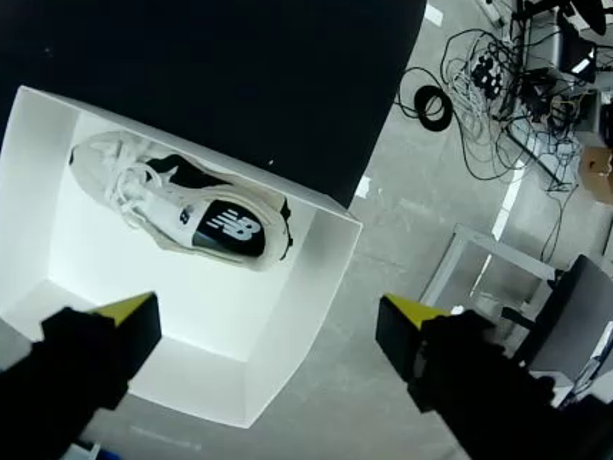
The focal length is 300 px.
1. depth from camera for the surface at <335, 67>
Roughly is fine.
0.35 m
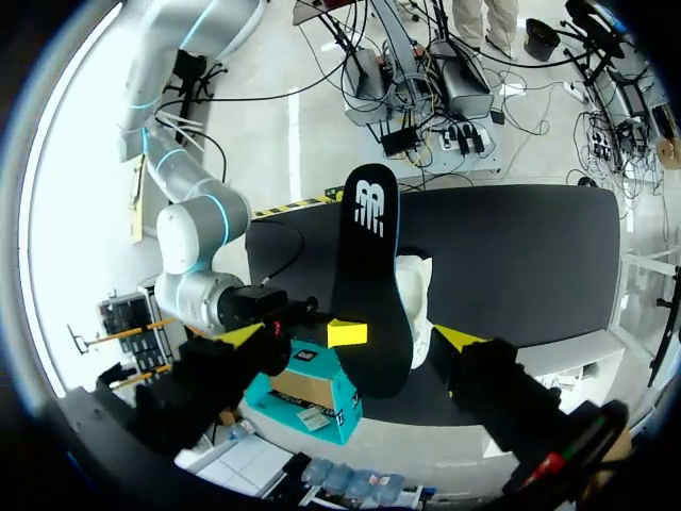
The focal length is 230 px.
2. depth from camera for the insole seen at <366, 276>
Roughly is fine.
0.22 m
